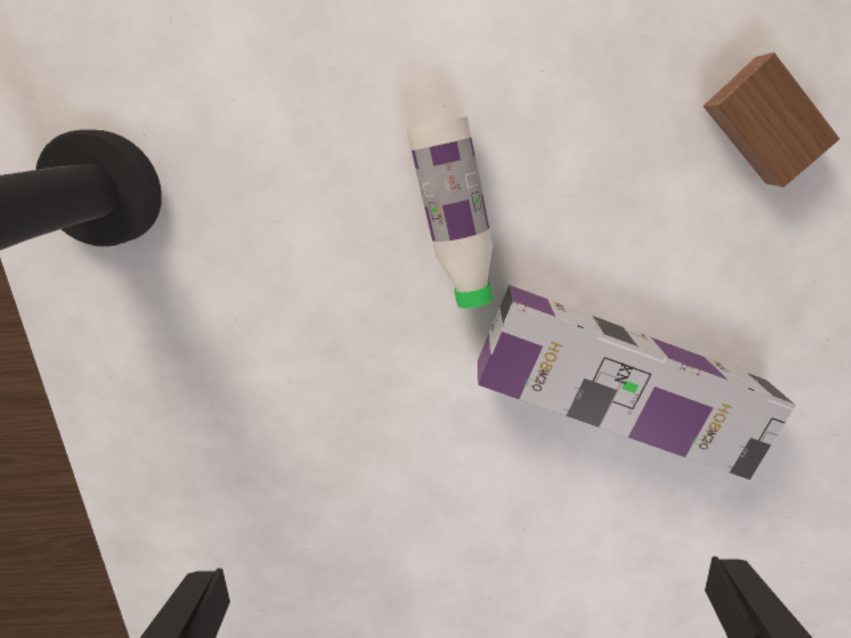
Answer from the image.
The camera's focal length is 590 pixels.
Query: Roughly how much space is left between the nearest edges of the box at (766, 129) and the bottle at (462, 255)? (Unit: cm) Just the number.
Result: 17.8
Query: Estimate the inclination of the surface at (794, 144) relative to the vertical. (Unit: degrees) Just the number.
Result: 90
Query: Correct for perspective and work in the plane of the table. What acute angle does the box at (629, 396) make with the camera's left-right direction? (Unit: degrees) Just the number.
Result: 19
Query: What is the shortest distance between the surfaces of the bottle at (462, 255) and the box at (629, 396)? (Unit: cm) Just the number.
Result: 1.1
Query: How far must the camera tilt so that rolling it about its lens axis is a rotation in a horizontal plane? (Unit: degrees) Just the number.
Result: 19
